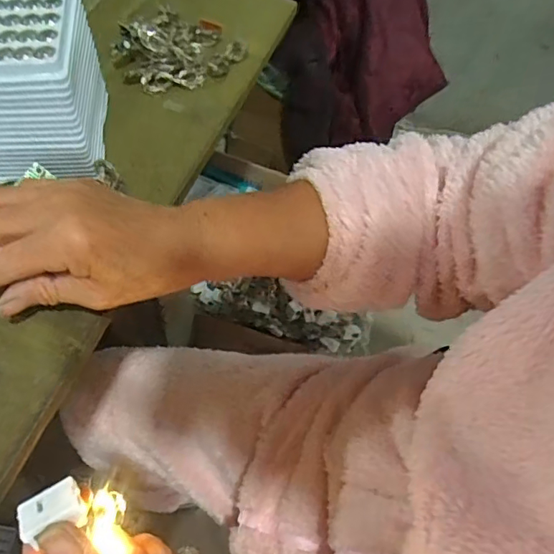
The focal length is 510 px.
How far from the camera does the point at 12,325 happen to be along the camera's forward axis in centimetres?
29.6

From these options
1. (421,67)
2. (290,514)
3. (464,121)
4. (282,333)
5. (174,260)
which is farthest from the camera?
(464,121)

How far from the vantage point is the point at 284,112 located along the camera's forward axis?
1.033 m

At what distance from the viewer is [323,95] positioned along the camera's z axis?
100.8cm

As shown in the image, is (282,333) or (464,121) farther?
(464,121)

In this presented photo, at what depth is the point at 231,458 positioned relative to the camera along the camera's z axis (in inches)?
17.98

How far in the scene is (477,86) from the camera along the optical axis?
1235 mm

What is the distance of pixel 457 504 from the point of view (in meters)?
0.245

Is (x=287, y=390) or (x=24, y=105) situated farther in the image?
(x=287, y=390)

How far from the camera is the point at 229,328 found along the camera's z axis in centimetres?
74.6

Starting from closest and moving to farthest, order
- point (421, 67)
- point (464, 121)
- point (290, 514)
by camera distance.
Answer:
1. point (290, 514)
2. point (421, 67)
3. point (464, 121)

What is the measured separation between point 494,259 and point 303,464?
8.87 inches

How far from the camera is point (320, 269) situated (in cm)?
34.6

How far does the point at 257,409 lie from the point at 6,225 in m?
0.275

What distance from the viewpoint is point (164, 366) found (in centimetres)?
50.3

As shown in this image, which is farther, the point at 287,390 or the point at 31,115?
the point at 287,390

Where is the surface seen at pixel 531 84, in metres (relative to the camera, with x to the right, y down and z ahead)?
(0.580, -0.444, 1.253)

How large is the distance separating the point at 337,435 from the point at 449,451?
0.446 feet

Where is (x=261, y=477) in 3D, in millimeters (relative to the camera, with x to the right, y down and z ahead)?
(-14, 169, 423)

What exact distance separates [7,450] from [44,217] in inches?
5.09

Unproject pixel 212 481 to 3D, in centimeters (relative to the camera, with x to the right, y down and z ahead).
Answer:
(-6.3, 19.3, 46.9)

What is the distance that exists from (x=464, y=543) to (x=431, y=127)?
129.1 cm

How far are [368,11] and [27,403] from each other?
0.924 m
